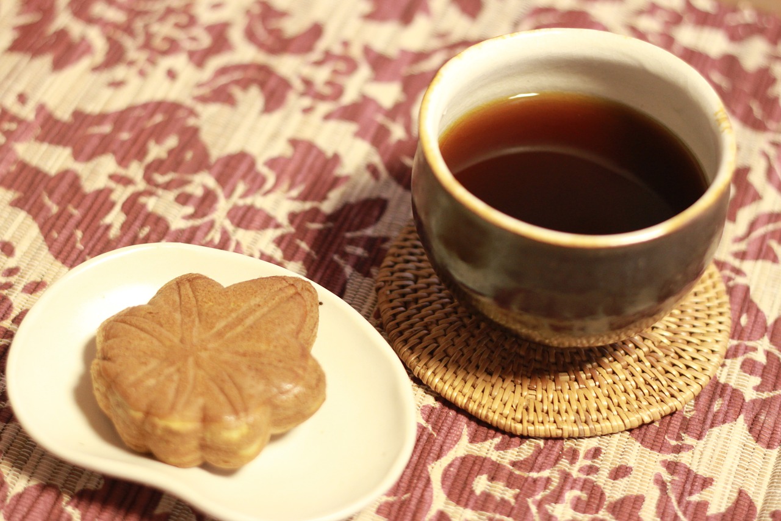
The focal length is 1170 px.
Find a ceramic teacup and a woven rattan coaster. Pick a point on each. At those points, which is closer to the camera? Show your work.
Ceramic teacup: pixel (557, 259), depth ≈ 30.3 cm
Woven rattan coaster: pixel (543, 369), depth ≈ 35.9 cm
Comparison: 30.3 < 35.9
Closer to the camera: ceramic teacup
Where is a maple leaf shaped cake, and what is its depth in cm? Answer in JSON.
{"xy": [210, 367], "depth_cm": 31.9}
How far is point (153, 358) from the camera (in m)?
0.32
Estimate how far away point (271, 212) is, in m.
0.41
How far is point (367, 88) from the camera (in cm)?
45.8
